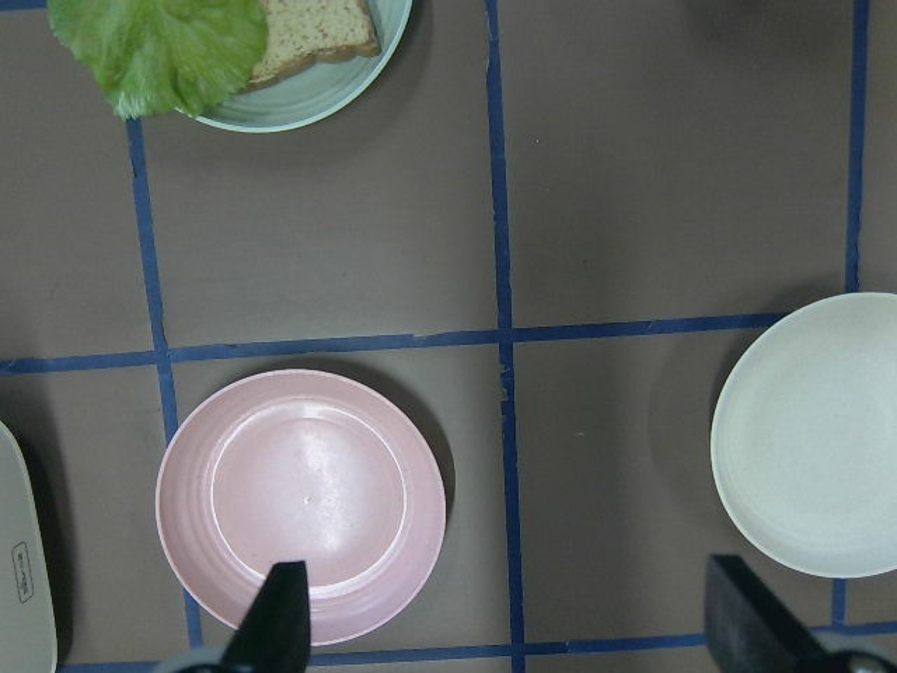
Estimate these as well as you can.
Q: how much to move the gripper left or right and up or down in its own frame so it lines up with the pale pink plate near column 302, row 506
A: left: 4.9 inches / down: 4.0 inches
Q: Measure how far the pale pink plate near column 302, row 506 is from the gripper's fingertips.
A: 13.7 inches
